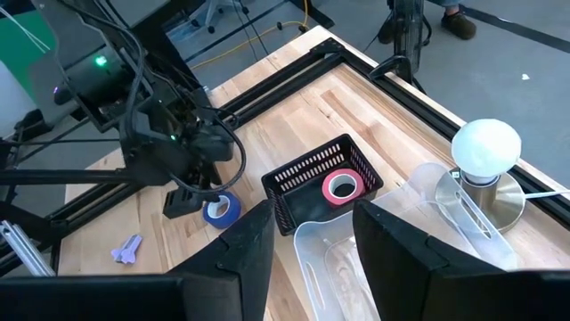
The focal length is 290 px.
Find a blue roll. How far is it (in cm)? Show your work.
Pixel: (220, 219)
Edges: (207, 222), (237, 199)
Size in pixels = √((237 − 207)² + (222 − 199)²) = 38 px
Physical size ≈ 6.2 cm
Distance from the camera = focal length × physical size / size in pixels = 290 × 6.2 / 38 = 47.3 cm
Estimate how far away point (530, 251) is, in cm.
33.5
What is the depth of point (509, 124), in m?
1.328
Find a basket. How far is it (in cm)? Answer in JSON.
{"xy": [291, 183], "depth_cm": 47.7}
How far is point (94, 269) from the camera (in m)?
0.536
